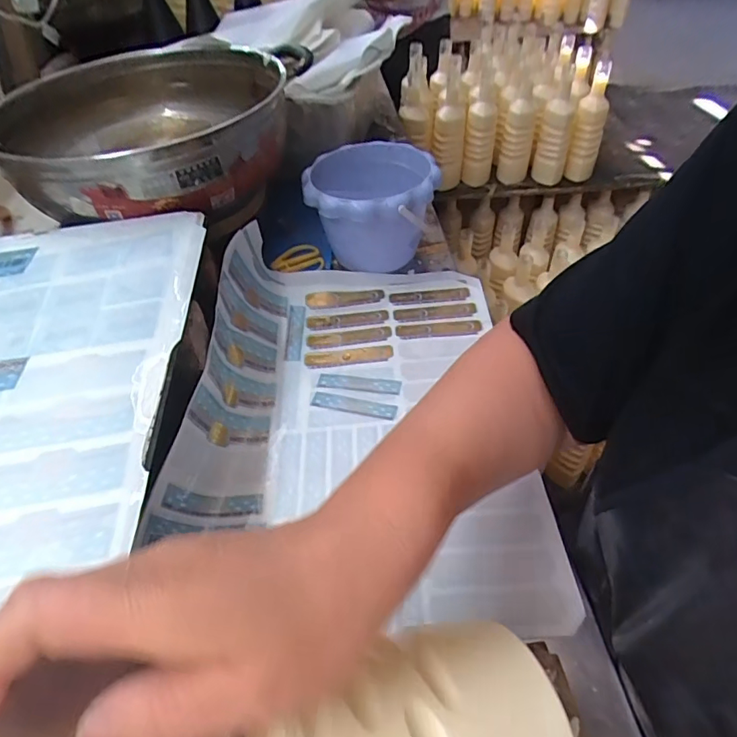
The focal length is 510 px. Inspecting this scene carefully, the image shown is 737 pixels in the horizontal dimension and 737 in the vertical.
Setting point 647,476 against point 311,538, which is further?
point 647,476

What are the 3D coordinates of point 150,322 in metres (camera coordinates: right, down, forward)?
(-0.169, -0.036, 0.393)

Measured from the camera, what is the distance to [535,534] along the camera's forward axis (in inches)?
15.62

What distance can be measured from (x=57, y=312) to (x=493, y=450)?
1.189 feet

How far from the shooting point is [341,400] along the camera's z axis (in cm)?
49.7

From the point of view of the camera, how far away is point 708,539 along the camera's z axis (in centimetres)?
22.3

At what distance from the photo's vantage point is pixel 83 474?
309mm

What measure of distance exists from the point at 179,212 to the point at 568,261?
36.76 inches

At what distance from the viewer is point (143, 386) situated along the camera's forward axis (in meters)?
0.35

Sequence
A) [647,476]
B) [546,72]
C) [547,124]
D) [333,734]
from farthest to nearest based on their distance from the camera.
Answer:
[546,72], [547,124], [647,476], [333,734]

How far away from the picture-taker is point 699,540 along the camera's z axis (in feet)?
0.74

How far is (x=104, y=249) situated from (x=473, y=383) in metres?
0.37

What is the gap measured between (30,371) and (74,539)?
0.15m

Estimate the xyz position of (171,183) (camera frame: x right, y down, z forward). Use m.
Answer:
(-0.187, -0.176, 0.482)

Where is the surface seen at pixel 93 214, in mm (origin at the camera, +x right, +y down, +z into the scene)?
(-268, -151, 495)

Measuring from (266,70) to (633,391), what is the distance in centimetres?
56.5

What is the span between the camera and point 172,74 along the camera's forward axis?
2.180ft

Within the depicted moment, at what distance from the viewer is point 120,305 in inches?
16.18

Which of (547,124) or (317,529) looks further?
(547,124)

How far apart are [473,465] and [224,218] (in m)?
0.42

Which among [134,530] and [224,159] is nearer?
[134,530]

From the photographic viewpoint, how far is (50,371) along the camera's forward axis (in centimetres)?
37.1

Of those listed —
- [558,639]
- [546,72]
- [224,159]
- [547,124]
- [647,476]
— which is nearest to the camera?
[647,476]
